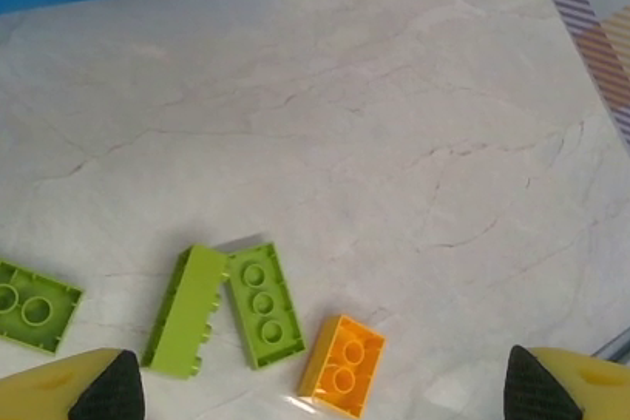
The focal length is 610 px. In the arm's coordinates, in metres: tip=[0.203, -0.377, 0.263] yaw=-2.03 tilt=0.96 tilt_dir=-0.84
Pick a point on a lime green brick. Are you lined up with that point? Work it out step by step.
Lime green brick: pixel (181, 328)
Where the gripper would land if lowered straight down: (84, 405)
Gap right in the picture ≈ 0.035 m
Gap up in the picture ≈ 0.034 m
Picture right, in the arm's axes = (cos(yaw), sin(yaw)) = (cos(-2.03), sin(-2.03)) = (-0.443, -0.896)
Picture up, in the arm's axes = (-sin(yaw), cos(yaw)) = (0.896, -0.443)
Move = gap right · picture right + gap up · picture up = 0.035 · (-0.443, -0.896) + 0.034 · (0.896, -0.443) = (0.015, -0.046) m
New position = tip + move = (0.203, -0.377) + (0.015, -0.046) = (0.218, -0.423) m
Distance to move = √(0.015² + (-0.046)²) = 0.048 m
Lined up (within 0.02 m)? 0.048 ≥ 0.02, so no
